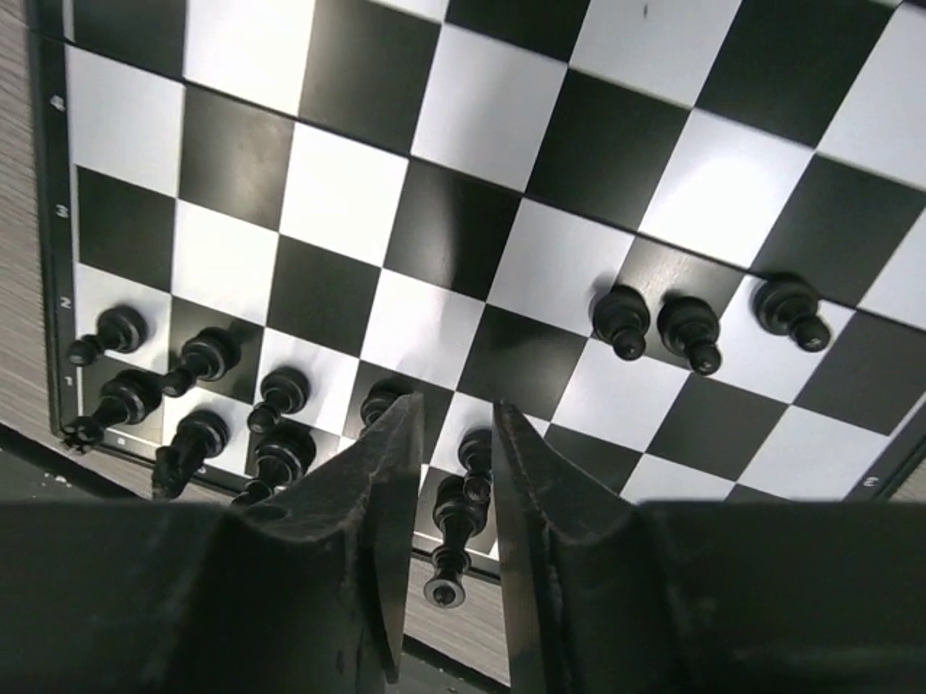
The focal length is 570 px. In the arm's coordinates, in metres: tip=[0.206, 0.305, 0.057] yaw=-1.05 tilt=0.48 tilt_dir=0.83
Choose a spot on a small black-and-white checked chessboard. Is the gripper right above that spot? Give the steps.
Small black-and-white checked chessboard: at (391, 187)
Spot straight below the gripper: (469, 370)
Gap right in the image ≈ -0.022 m
Gap up in the image ≈ 0.054 m
Image right, in the arm's axes = (cos(yaw), sin(yaw)) = (cos(-1.05), sin(-1.05)) = (0.498, -0.867)
Image up, in the arm's axes = (-sin(yaw), cos(yaw)) = (0.867, 0.498)
Move = gap right × image right + gap up × image up = -0.022 × (0.498, -0.867) + 0.054 × (0.867, 0.498) = (0.036, 0.046) m
Goal = tip + move = (0.206, 0.305) + (0.036, 0.046) = (0.242, 0.351) m
Distance to move = √(0.036² + 0.046²) = 0.058 m
Lined up (within 0.02 m)? 0.058 ≥ 0.02, so no
